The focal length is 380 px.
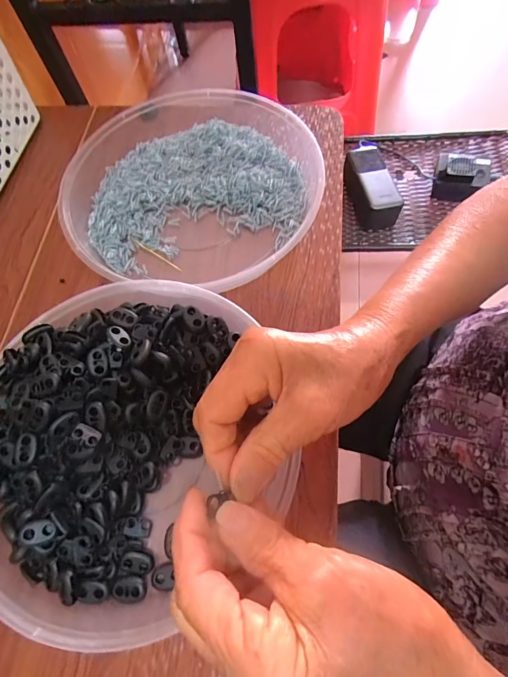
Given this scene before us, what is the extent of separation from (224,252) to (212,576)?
10.32 inches

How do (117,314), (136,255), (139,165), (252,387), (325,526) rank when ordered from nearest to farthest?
(252,387)
(325,526)
(117,314)
(136,255)
(139,165)

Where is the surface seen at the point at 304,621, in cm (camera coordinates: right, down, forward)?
(1.8, 10.3, 13.7)

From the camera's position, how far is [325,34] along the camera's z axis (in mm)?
911

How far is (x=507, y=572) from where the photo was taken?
0.242 meters

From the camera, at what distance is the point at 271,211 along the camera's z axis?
35.6 centimetres

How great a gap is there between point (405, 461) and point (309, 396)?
0.200 metres

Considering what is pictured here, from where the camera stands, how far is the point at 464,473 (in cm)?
27.3

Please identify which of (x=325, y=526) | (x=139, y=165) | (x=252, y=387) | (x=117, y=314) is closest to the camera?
(x=252, y=387)

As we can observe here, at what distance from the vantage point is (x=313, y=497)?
262mm

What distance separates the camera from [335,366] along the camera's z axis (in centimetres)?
18.5

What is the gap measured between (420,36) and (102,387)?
176.2 centimetres

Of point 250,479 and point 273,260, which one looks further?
point 273,260

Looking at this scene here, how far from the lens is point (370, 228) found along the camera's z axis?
60.5 centimetres

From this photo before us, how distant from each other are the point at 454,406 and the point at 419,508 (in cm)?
8.5

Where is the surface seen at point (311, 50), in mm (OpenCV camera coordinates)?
(151, -756, 992)

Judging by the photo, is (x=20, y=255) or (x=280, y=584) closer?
(x=280, y=584)

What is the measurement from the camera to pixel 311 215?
31.4 cm

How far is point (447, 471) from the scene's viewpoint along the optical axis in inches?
11.11

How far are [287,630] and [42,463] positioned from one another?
184mm

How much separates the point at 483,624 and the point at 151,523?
233mm

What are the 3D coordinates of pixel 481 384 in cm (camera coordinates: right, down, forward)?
(17.4, 3.5, 28.8)

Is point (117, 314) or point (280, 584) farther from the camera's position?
point (117, 314)
